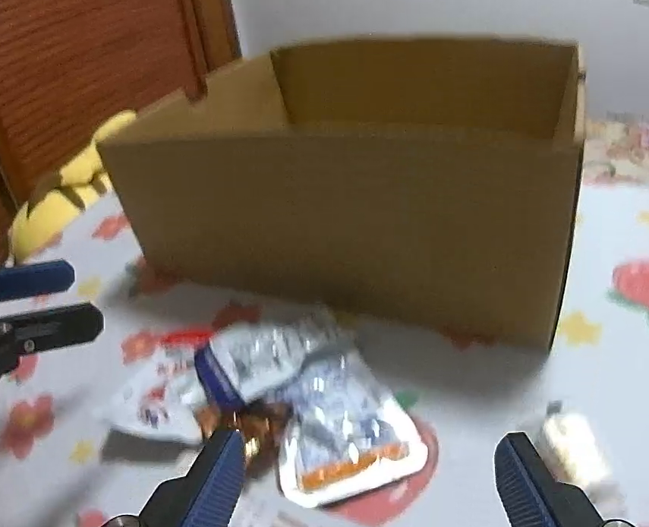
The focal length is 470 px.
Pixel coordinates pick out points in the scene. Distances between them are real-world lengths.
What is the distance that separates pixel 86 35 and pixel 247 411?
108.6cm

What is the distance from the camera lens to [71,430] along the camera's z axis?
0.25m

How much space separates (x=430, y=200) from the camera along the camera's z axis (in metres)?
0.20

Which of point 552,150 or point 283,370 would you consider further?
point 283,370

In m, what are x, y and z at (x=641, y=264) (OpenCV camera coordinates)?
(0.217, -0.005, 0.270)

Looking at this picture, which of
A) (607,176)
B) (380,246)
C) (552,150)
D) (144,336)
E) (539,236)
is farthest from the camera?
(607,176)

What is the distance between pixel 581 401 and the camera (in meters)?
0.20

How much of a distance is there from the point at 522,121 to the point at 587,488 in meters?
0.32

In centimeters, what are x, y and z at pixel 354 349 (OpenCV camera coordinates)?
(1.6, 4.7, 25.4)

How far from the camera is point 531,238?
0.630ft

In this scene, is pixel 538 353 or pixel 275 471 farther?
pixel 538 353

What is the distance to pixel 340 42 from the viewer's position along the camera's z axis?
1.370 feet

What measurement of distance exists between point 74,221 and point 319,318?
0.40 m

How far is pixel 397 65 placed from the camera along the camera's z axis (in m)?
0.40

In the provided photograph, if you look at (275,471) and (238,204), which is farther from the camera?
(238,204)

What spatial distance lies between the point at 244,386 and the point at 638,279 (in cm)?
25.6

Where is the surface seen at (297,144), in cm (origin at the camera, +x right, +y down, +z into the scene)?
(-1.4, -5.7, 21.9)

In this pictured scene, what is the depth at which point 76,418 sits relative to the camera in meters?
0.26

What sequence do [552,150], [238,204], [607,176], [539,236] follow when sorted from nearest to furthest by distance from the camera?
[552,150]
[539,236]
[238,204]
[607,176]

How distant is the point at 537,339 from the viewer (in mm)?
228

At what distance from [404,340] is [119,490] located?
0.593 ft

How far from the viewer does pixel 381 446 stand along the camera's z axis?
196 mm

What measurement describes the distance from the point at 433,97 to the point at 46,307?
1.314ft
